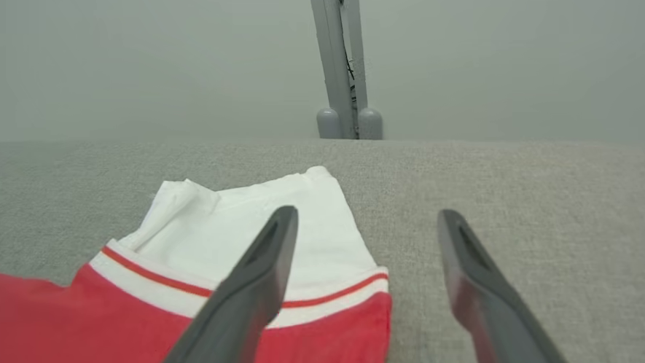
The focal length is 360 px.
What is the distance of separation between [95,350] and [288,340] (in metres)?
0.08

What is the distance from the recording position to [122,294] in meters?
0.18

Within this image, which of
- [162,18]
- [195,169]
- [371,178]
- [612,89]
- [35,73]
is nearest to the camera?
[371,178]

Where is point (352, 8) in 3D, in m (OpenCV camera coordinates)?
(0.041, -0.234, 0.492)

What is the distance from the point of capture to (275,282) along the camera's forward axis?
86mm

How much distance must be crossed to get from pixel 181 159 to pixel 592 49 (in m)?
0.50

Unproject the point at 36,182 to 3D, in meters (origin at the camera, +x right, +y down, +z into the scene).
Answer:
(-0.241, 0.001, 0.328)

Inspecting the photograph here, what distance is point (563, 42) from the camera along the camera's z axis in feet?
1.41

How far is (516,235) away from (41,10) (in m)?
0.77

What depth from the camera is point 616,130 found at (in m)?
0.47

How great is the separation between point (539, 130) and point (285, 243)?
544 millimetres

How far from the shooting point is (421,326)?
0.15 meters

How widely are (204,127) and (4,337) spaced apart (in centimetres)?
54.8

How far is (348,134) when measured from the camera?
61.8 centimetres

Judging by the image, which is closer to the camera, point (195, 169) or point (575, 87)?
point (195, 169)

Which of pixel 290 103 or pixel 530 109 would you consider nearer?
pixel 530 109

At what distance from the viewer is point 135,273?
0.18 m

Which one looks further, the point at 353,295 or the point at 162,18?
the point at 162,18

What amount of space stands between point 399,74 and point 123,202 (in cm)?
40.3

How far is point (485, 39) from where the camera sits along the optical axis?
18.19 inches

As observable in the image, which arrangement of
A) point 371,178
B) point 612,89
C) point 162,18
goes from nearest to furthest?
1. point 371,178
2. point 612,89
3. point 162,18

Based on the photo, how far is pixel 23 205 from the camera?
295mm

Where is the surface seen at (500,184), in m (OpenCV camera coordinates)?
(0.116, 0.002, 0.221)
